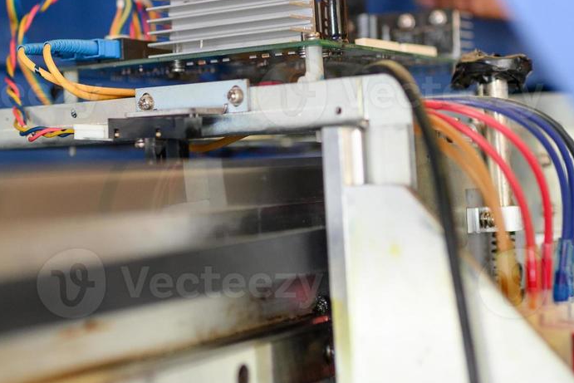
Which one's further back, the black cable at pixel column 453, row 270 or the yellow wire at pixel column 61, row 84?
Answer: the yellow wire
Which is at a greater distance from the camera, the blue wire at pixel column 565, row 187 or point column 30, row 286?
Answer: the blue wire at pixel column 565, row 187
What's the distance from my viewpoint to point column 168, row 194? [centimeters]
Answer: roughly 66.3 centimeters
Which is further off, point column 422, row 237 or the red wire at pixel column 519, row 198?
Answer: the red wire at pixel column 519, row 198
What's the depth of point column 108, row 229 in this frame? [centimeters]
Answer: roughly 60.0 centimeters
